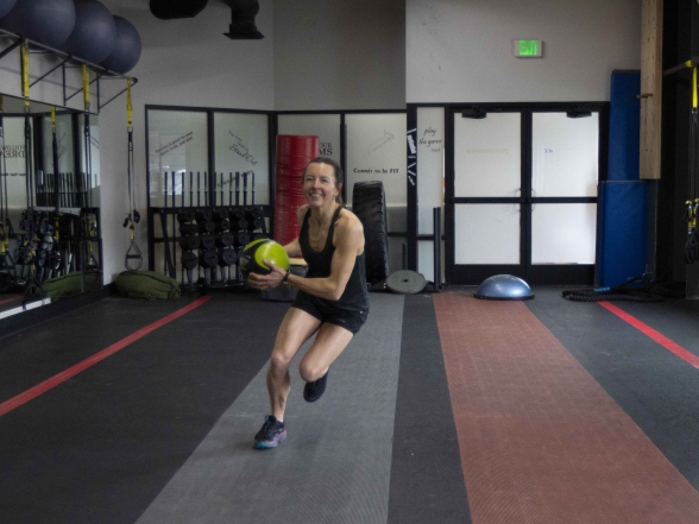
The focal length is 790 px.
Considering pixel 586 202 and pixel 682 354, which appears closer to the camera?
pixel 682 354

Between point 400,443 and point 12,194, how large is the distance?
161 inches

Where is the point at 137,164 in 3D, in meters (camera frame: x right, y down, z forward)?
(-2.23, -1.02, 8.39)

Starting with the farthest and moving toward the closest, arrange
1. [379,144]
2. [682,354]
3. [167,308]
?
[379,144] > [167,308] > [682,354]

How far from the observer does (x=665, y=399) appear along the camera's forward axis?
4.16m

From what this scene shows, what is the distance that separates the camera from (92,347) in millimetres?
5619

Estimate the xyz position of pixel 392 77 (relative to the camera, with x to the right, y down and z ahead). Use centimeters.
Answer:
(51, -215, 927)

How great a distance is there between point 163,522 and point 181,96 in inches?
259

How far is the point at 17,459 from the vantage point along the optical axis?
3.36 meters

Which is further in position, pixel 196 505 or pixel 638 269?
pixel 638 269

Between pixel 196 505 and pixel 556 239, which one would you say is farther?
pixel 556 239

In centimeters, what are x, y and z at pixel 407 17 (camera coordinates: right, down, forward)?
(62, -261, 847)

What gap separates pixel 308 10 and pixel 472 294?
12.8 feet

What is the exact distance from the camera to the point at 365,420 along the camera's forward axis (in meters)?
3.84

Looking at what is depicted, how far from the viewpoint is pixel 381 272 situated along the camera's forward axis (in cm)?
789

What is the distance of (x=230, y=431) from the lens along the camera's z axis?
369cm

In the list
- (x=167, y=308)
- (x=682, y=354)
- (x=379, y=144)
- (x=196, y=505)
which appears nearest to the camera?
(x=196, y=505)

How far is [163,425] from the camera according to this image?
3792mm

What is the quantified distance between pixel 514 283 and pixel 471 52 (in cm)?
256

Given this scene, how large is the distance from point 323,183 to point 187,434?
1.36 m

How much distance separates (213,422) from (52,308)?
3.57 metres

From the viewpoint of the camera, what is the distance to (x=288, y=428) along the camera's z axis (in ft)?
12.2

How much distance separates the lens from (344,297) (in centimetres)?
340
